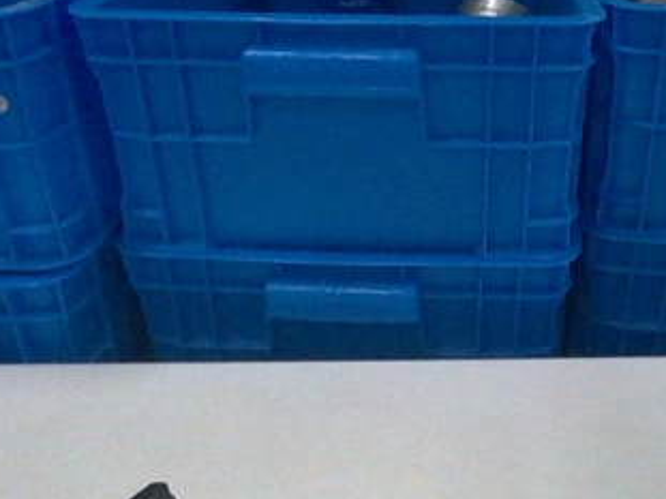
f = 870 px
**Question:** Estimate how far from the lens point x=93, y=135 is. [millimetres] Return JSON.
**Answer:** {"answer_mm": 589}

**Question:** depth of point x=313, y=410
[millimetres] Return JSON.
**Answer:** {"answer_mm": 524}

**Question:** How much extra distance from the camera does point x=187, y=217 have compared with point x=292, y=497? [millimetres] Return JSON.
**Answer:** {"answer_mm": 130}

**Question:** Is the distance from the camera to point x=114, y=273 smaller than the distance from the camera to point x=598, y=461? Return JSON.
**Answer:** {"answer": false}

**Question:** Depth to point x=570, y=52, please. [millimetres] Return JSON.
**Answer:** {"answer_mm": 504}

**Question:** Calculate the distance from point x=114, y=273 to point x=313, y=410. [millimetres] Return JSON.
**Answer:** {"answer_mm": 187}

